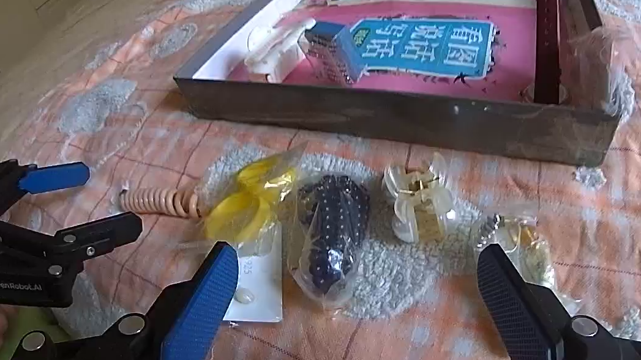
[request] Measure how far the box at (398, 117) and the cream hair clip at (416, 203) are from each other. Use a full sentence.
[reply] Going straight from the box at (398, 117) to the cream hair clip at (416, 203) covers 5.4 cm.
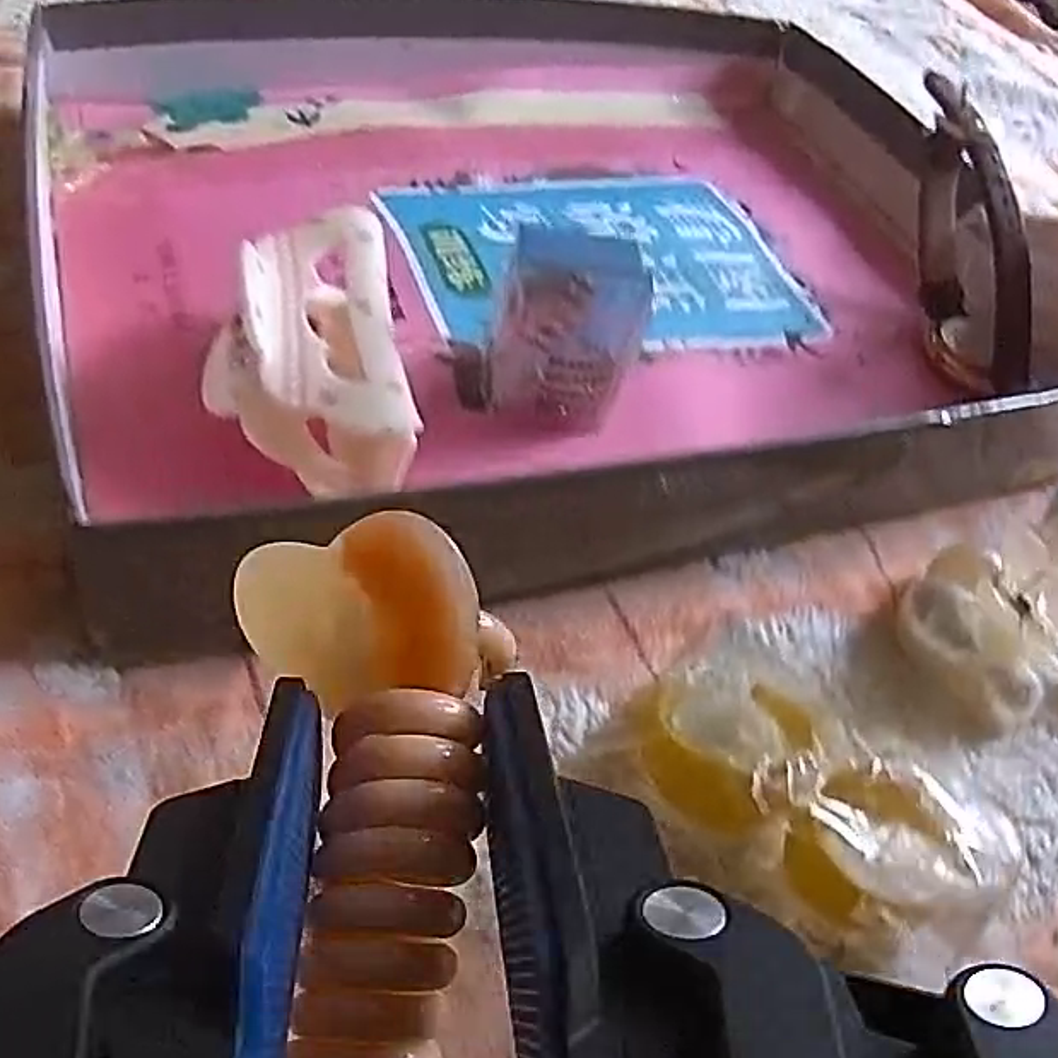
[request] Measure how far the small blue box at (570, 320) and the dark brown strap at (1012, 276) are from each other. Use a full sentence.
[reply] Going straight from the small blue box at (570, 320) to the dark brown strap at (1012, 276) covers 14.9 cm.
